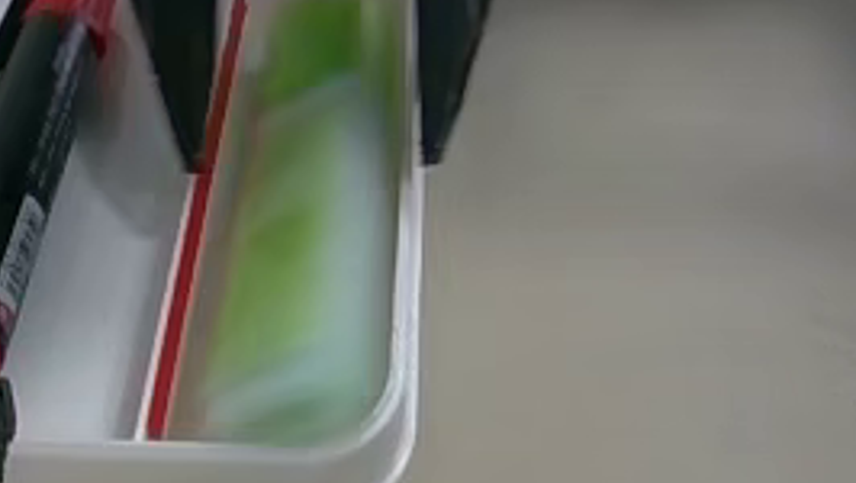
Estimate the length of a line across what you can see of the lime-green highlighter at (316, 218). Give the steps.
True size ≈ 2.9 cm
Edges: (231, 203), (393, 232)
Size in the image = √((393 - 231)² + (232 - 203)²) = 165 px
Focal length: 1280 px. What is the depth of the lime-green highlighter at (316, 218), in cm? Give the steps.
Distance = focal length · true size / size in the image = 1280 · 2.9 / 165 = 22.5 cm
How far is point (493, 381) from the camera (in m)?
0.197
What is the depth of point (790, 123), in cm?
24.3
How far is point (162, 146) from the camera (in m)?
0.243
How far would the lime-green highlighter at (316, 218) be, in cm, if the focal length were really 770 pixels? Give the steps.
Distance = focal length · true size / size in the image = 770 · 2.9 / 165 = 13.5 cm
